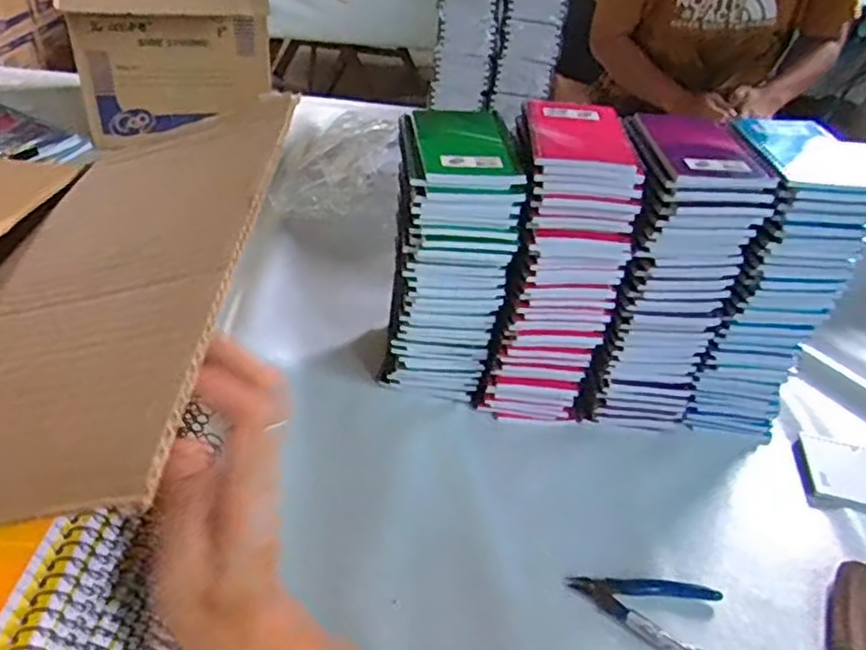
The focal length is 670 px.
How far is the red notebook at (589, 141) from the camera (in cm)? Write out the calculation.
Edge pixels: (527, 135), (633, 145)
Actual size ≈ 9.3 cm
Apparent size = √((633 - 527)² + (145 - 135)²) = 106 px
Distance = focal length · actual size / apparent size = 670 · 9.3 / 106 = 58.8 cm
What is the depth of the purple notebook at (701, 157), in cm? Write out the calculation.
Edge pixels: (626, 118), (776, 186)
Actual size ≈ 14.0 cm
Apparent size = √((776 - 626)² + (186 - 118)²) = 165 px
Distance = focal length · actual size / apparent size = 670 · 14.0 / 165 = 56.8 cm
